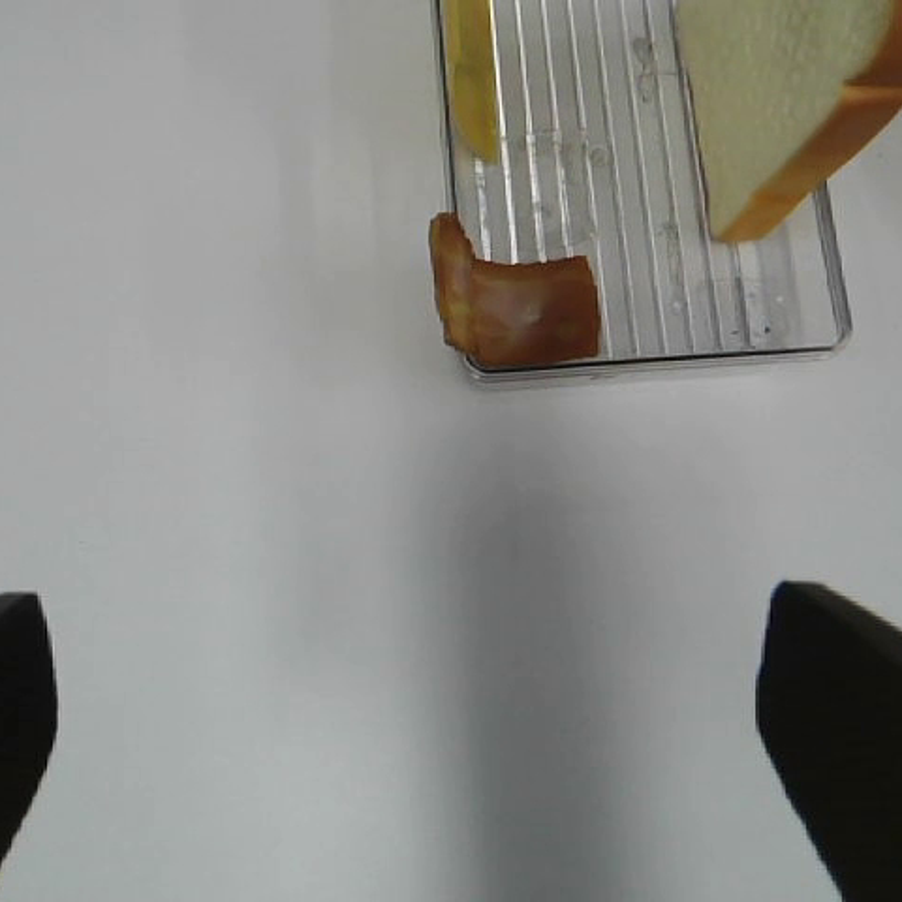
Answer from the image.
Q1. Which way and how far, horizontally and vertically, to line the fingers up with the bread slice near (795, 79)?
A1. 12.9 centimetres to the right / 6.5 centimetres up

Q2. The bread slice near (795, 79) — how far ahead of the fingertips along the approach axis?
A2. Approx. 21.7 centimetres

